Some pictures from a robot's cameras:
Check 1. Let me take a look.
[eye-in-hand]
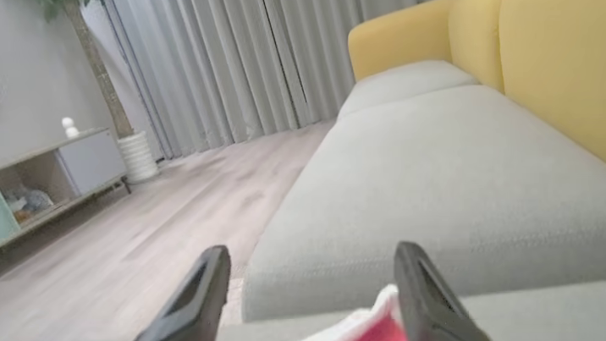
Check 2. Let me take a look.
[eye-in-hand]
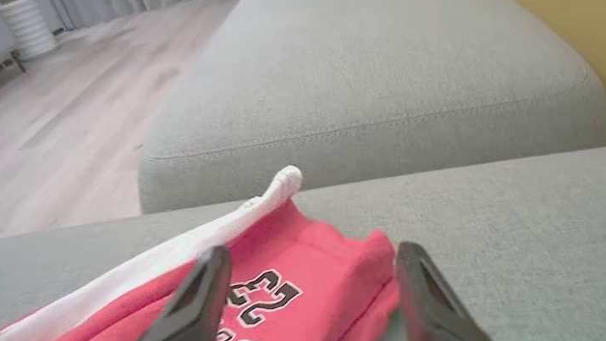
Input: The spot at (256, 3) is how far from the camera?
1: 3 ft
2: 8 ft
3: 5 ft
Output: 1
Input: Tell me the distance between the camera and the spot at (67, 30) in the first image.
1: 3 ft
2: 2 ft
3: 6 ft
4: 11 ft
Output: 4
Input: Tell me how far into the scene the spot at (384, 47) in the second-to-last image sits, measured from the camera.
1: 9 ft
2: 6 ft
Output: 1
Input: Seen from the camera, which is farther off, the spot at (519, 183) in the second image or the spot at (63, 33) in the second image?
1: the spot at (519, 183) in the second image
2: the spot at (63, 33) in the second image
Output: 2
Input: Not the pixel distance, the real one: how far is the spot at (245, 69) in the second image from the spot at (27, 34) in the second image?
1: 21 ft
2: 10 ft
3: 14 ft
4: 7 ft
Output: 2
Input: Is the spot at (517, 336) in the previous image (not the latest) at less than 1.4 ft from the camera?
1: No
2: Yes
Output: 2
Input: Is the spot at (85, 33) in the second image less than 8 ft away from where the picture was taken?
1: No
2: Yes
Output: 1
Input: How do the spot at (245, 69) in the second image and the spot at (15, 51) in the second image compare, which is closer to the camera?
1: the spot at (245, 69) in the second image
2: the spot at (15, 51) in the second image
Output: 1
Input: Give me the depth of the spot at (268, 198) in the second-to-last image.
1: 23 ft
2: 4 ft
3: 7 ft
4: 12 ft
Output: 3
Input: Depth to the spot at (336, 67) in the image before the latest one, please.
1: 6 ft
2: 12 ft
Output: 2
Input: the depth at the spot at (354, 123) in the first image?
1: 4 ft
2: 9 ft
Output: 1
